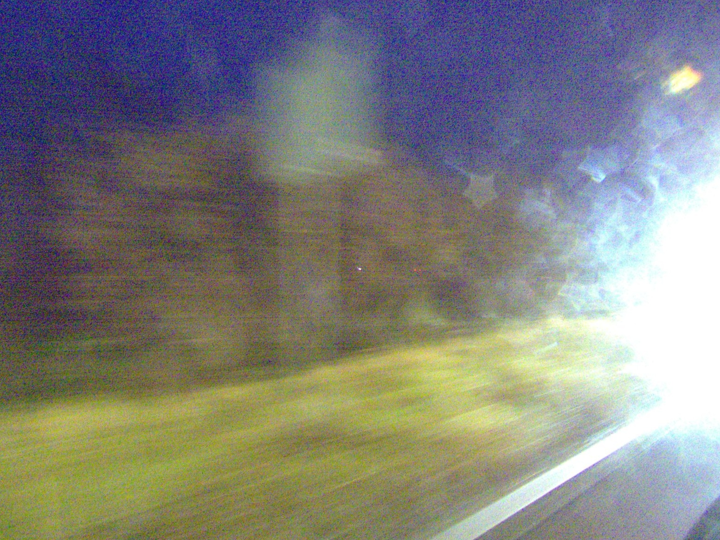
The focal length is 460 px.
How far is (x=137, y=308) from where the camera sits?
6066 mm

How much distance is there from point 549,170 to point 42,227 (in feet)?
41.4

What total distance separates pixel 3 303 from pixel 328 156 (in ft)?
21.7

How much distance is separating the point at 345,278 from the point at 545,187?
679 centimetres

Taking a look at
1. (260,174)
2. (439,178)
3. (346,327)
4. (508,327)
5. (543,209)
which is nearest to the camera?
(508,327)

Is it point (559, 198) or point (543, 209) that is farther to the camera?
point (559, 198)

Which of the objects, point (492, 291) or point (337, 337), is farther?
point (492, 291)

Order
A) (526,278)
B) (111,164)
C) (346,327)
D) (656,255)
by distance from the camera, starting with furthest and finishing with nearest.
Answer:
(656,255) > (526,278) > (346,327) > (111,164)

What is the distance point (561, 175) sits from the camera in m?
13.6

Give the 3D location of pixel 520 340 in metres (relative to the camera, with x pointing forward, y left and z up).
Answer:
(7.47, -2.61, -1.11)

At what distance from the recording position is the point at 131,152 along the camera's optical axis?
22.1 feet

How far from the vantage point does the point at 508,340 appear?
7.32m

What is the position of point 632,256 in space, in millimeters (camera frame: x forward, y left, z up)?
(74506, -44319, 2139)

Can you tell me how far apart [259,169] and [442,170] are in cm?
533

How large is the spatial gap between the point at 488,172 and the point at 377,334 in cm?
798

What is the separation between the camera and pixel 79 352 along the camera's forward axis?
17.6ft

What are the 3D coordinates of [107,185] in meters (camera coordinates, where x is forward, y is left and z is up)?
(7.72, 4.21, 1.36)

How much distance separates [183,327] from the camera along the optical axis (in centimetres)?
567

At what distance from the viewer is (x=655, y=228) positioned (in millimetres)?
76687

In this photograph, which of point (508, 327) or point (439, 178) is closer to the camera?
point (508, 327)

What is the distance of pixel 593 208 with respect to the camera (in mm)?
13088

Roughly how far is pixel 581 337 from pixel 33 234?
874cm

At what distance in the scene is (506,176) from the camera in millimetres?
14159
